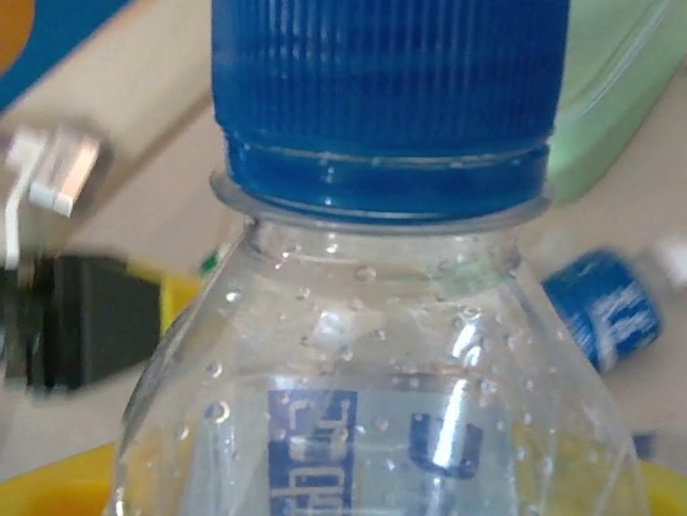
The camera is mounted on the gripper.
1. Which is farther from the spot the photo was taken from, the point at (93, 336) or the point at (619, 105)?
The point at (619, 105).
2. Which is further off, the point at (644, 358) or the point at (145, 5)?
The point at (145, 5).
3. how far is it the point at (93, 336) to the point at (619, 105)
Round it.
Around 14 inches.
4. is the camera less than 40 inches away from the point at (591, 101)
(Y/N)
Y.
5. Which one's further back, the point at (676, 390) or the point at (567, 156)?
The point at (567, 156).
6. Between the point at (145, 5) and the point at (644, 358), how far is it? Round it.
Around 25 inches.
